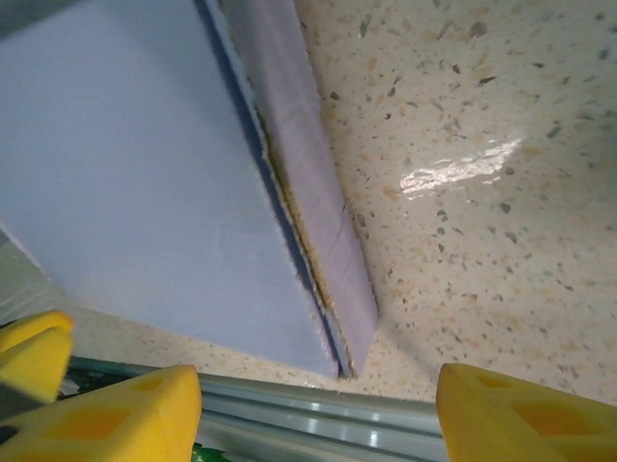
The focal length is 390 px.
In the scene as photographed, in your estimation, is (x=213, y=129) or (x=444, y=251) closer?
(x=213, y=129)

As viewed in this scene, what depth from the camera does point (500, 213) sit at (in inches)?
4.42

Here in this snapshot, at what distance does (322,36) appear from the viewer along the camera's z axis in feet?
0.35

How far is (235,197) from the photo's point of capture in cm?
11.4

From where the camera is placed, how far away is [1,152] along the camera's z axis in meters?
0.17

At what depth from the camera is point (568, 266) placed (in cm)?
11.1

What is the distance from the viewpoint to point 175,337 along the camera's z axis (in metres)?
0.29

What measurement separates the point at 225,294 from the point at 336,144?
0.229ft

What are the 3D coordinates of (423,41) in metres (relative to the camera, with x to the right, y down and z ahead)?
(0.028, -0.046, 0.096)

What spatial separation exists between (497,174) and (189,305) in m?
0.13

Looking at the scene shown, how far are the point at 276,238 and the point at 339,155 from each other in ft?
0.11

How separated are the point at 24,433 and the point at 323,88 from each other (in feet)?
0.34

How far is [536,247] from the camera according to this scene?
113mm

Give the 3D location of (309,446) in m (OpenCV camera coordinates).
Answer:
(0.000, 0.161, 0.289)

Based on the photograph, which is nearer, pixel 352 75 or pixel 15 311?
pixel 352 75

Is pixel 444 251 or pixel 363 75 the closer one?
pixel 363 75

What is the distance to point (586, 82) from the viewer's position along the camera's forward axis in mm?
85

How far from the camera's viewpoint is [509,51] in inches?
3.50

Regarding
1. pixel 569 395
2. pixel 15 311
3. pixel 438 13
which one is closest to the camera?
pixel 569 395

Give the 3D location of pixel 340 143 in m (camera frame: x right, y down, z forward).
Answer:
(0.010, -0.028, 0.124)

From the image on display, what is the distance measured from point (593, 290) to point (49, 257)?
0.25 meters

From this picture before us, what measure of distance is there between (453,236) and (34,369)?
0.746 ft

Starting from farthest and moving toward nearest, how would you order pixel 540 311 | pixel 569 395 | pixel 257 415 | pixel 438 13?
pixel 257 415 → pixel 540 311 → pixel 438 13 → pixel 569 395
